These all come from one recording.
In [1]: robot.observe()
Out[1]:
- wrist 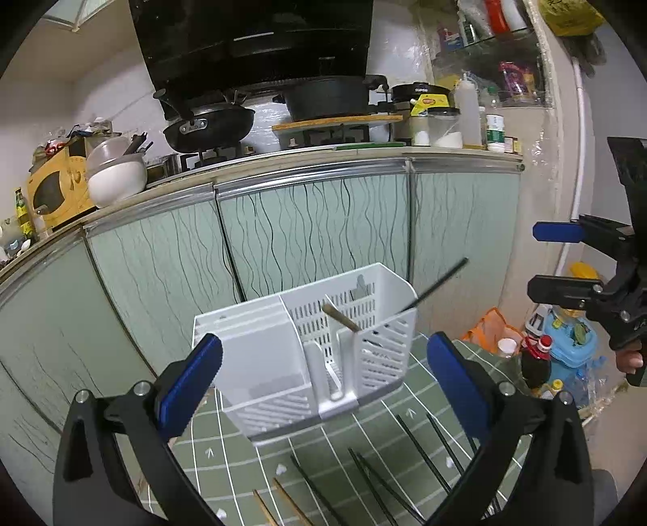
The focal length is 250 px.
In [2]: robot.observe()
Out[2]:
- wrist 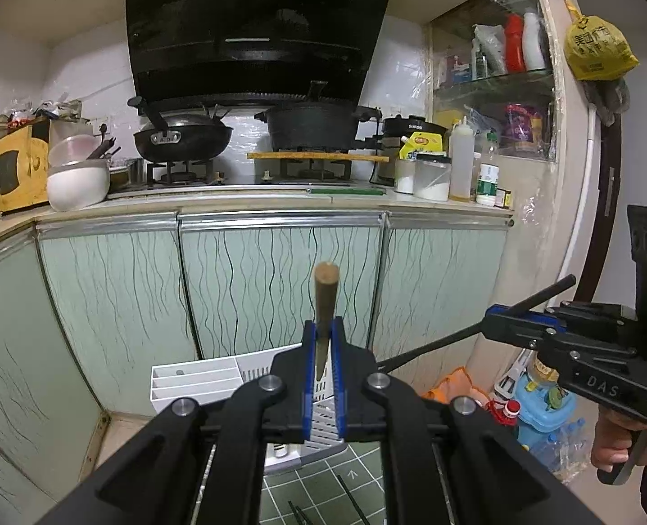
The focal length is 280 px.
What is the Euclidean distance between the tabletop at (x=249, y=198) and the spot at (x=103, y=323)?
Roughly 51.3 centimeters.
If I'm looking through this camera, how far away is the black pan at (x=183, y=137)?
Roughly 61.2 centimeters.
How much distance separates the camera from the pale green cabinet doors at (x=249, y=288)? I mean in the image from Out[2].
Roughly 60.4 centimeters.
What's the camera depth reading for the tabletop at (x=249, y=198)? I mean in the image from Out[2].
Roughly 53.9 centimeters.
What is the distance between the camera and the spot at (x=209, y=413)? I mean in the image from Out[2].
Roughly 6.8 centimeters.
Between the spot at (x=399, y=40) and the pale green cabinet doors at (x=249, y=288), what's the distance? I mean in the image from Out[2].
Roughly 123.9 centimeters.
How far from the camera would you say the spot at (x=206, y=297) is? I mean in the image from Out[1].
Roughly 60.6 centimeters.
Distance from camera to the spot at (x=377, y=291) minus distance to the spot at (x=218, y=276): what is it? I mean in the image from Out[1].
Roughly -25.4 centimeters.
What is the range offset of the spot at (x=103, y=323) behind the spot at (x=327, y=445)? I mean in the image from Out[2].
Roughly 22.0 centimeters.
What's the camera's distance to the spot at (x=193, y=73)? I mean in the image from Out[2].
Roughly 75.4 centimeters.
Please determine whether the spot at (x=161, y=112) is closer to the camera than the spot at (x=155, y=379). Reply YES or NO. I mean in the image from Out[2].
NO.
